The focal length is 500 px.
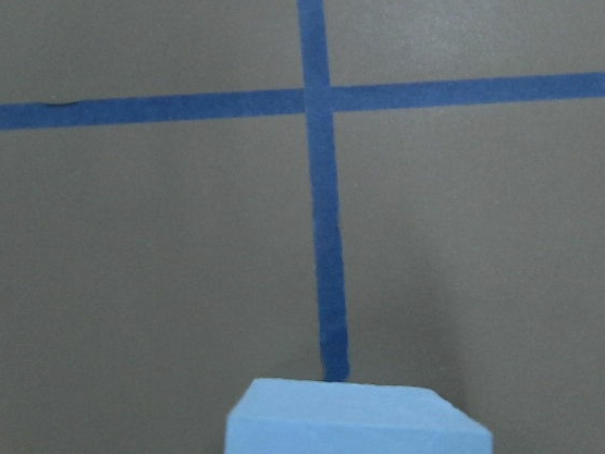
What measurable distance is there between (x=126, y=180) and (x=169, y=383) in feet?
0.241

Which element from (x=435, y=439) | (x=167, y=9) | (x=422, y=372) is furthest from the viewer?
(x=167, y=9)

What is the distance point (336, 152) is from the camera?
184 mm

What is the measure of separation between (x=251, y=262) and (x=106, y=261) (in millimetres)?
51

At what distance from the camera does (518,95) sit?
18.7cm

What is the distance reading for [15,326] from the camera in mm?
175

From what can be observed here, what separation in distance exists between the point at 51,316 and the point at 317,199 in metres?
0.101

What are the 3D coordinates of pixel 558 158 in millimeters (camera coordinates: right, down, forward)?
(94, -25, 183)

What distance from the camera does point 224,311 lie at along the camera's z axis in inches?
6.90

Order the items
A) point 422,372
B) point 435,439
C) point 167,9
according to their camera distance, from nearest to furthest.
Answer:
point 435,439
point 422,372
point 167,9

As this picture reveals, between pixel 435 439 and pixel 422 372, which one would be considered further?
pixel 422 372

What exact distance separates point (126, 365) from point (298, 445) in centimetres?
8.6

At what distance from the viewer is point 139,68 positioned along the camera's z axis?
189 mm

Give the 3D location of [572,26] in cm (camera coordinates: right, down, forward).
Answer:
(10.4, -7.7, 19.1)

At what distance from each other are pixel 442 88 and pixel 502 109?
0.077 feet

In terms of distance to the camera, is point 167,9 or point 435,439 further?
point 167,9

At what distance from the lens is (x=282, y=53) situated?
190 mm

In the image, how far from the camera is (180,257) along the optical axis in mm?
178

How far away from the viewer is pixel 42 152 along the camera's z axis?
7.28 inches

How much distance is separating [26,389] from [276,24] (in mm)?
158

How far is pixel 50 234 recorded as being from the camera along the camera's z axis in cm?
18.0

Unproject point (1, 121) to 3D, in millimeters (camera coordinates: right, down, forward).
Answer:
(-111, -39, 187)

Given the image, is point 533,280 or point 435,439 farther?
point 533,280
